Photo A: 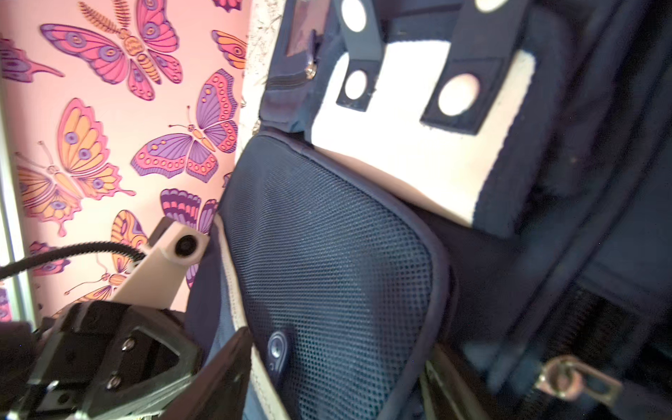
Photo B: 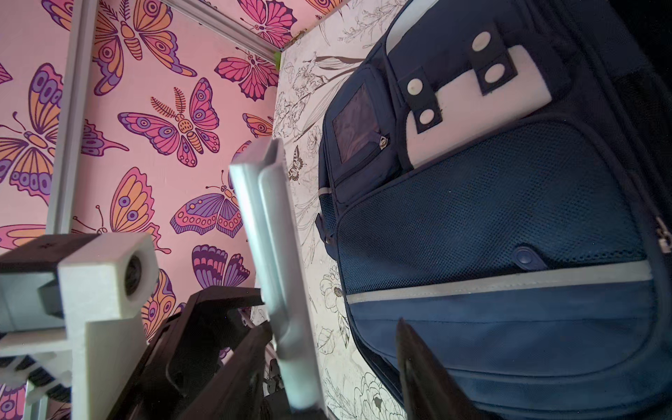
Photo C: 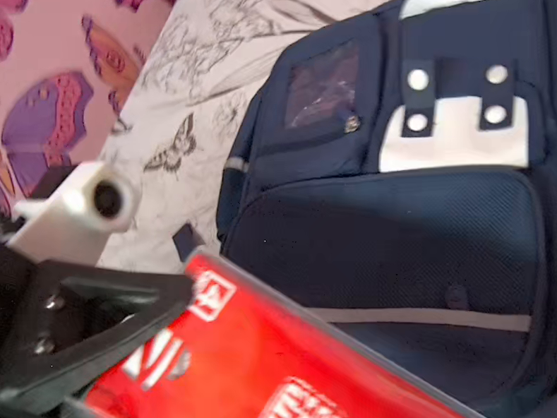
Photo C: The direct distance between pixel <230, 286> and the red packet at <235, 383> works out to 43 millimetres.
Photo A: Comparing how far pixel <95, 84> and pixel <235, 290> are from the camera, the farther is pixel <95, 84>.
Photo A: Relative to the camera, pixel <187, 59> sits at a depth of 518 millimetres.
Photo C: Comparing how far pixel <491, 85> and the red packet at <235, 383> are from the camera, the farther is pixel <491, 85>.
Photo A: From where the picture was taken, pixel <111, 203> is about 534 millimetres away.
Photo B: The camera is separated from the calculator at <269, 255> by 87 millimetres.
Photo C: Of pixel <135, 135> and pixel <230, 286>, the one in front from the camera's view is pixel <230, 286>.
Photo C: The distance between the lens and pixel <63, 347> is 227 millimetres.
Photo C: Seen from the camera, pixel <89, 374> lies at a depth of 219 millimetres.
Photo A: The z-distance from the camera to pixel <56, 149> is 454 millimetres.
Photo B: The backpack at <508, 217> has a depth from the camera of 174 millimetres.
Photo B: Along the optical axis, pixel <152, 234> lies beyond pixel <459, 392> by 497 millimetres.
